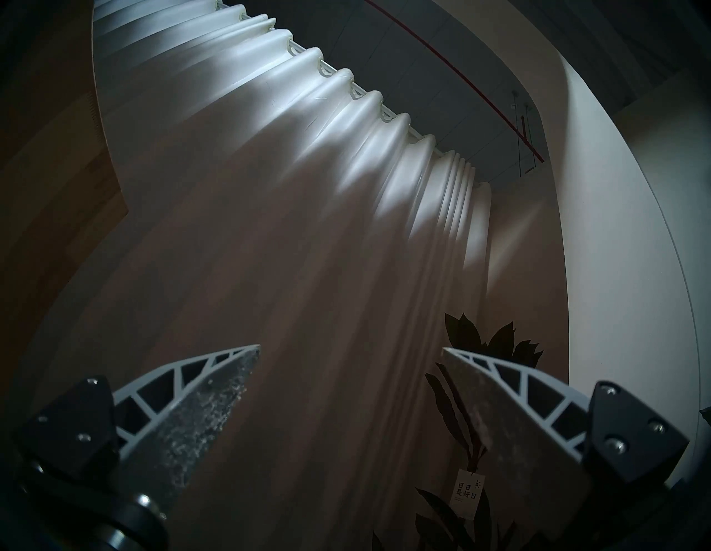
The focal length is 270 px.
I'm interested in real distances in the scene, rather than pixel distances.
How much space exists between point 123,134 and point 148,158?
15.1cm

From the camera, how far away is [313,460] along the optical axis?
29.29 inches

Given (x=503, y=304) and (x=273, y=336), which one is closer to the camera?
(x=273, y=336)

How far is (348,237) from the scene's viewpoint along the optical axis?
1133 mm

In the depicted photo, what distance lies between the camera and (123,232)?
745 mm

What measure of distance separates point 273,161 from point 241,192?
231 millimetres

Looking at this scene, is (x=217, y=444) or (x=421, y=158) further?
(x=421, y=158)

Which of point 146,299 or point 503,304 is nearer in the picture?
point 146,299

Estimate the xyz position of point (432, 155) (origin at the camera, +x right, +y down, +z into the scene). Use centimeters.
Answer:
(53.9, -78.5, 175.3)

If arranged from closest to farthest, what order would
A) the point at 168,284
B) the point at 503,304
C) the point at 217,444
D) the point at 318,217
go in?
the point at 217,444, the point at 168,284, the point at 318,217, the point at 503,304

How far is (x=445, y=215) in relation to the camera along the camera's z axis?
4.925 feet

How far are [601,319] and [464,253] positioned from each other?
1.185 m

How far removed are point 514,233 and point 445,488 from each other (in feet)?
4.696

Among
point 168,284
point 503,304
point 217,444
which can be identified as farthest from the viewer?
point 503,304

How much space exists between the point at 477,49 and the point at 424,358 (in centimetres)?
374.7

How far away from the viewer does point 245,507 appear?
606 mm

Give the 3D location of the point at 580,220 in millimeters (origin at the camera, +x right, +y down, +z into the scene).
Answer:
(501, -115, 522)

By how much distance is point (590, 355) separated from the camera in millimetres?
372

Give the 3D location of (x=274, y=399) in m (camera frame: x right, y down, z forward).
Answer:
(-0.226, 0.370, 0.765)

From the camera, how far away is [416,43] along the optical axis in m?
2.990

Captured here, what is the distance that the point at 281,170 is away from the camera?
1142 millimetres

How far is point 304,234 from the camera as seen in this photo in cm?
105.2

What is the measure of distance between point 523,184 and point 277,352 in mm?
1915
